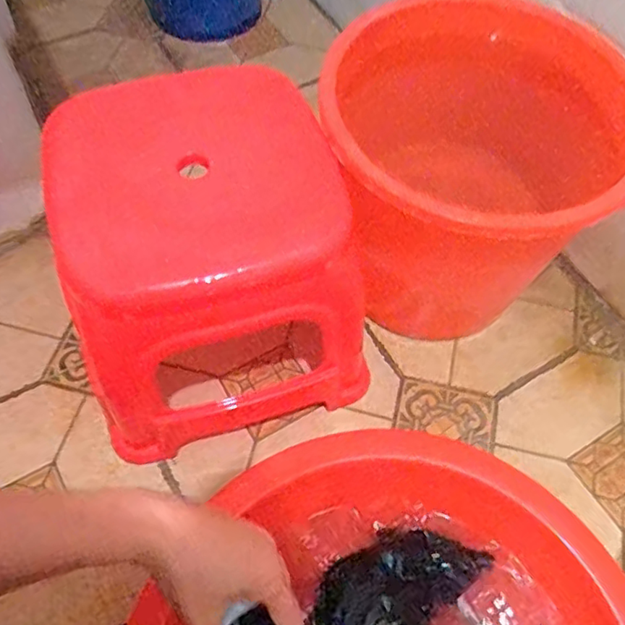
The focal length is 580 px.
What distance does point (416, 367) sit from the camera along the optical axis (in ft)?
2.373

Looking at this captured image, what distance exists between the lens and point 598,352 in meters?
0.739

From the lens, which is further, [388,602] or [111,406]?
[111,406]

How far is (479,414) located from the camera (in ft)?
2.273

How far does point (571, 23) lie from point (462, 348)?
1.246 ft

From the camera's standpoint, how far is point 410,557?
1.837 feet

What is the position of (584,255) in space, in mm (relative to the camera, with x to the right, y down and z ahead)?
(365, -76, 774)

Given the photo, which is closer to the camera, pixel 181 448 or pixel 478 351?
pixel 181 448

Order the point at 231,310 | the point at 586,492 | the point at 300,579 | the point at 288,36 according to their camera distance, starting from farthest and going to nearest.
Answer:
the point at 288,36
the point at 586,492
the point at 300,579
the point at 231,310

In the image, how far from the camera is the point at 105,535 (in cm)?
35.4

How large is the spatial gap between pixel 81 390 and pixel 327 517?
0.331m

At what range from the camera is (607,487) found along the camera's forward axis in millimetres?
652

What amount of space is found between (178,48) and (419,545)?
86.0 cm

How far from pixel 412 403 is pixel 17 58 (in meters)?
0.881

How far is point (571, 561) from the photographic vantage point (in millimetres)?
523

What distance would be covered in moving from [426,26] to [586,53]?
0.597 ft

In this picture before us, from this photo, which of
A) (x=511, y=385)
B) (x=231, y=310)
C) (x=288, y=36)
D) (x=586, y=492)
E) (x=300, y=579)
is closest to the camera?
(x=231, y=310)

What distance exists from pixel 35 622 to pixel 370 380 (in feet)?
1.415

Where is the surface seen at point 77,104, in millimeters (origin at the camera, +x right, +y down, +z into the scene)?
(-208, -184, 521)

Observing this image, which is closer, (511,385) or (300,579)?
(300,579)

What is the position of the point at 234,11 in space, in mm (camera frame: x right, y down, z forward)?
(-147, -571, 1117)

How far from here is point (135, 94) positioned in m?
0.537

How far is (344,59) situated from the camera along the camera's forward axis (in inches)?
23.47
